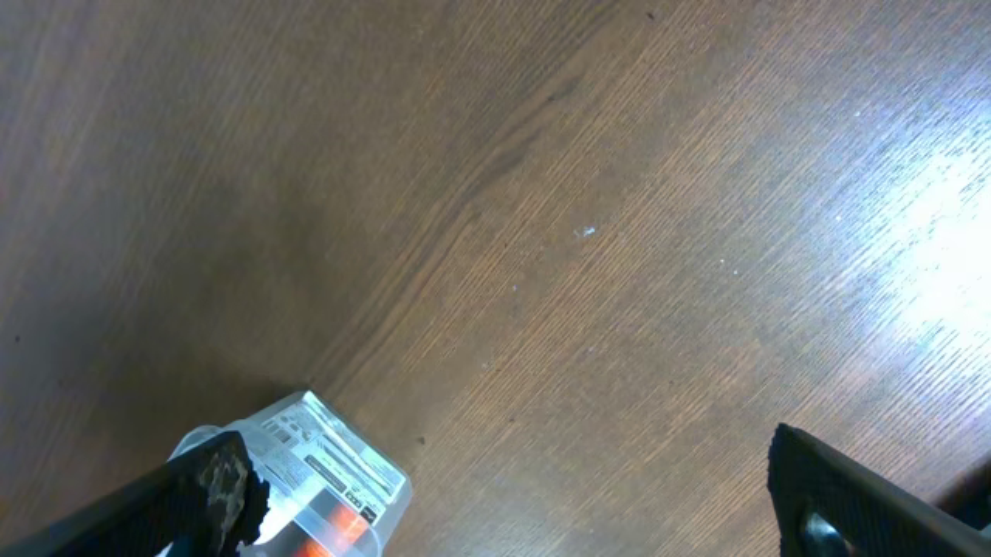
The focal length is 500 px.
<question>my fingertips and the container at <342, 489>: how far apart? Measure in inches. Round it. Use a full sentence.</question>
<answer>From the end effector fingertips to the container at <342, 489> it is 9 in.</answer>
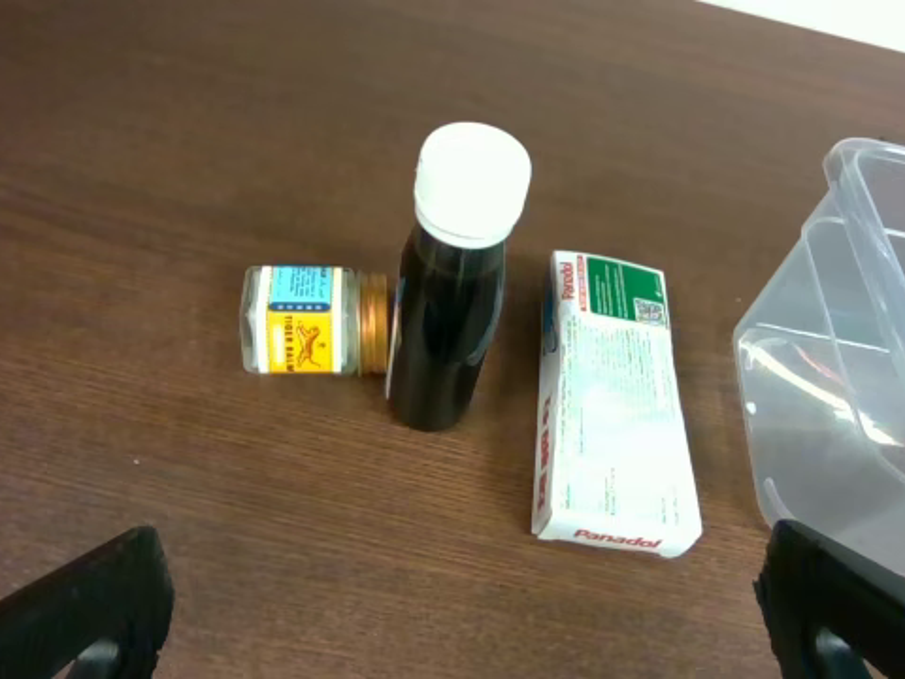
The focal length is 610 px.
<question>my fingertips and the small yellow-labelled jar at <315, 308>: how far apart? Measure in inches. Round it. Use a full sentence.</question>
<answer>From the end effector fingertips to the small yellow-labelled jar at <315, 308> it is 5 in.</answer>
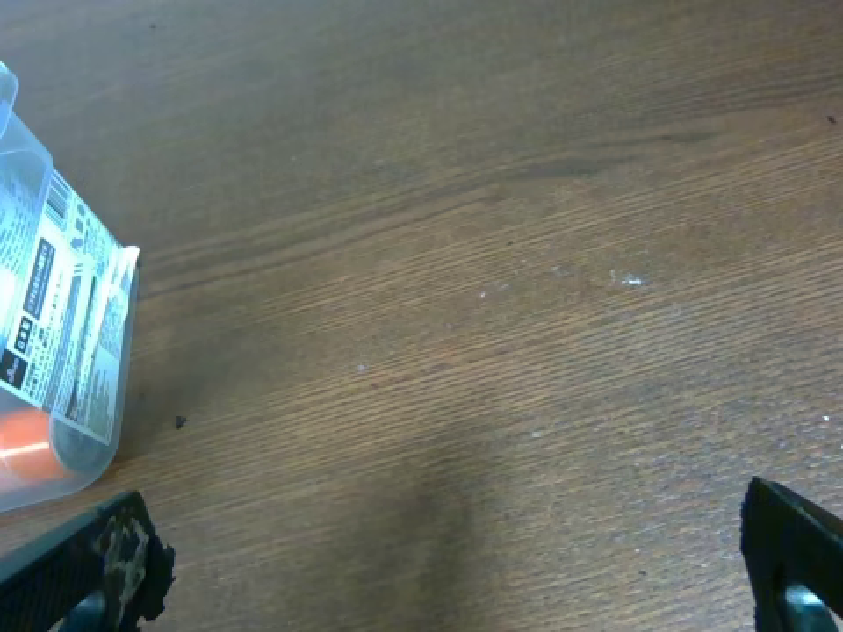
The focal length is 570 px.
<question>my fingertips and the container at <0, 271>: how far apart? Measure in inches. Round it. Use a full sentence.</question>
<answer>From the end effector fingertips to the container at <0, 271> it is 6 in.</answer>
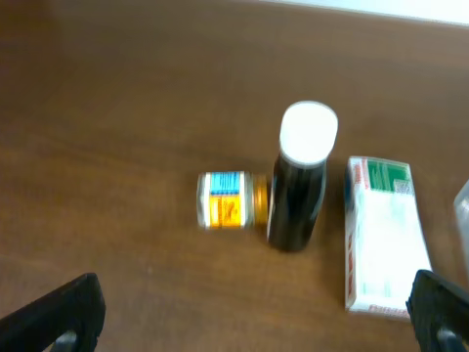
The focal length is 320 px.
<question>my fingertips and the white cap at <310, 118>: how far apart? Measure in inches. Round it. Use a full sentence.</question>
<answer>From the end effector fingertips to the white cap at <310, 118> it is 4 in.</answer>
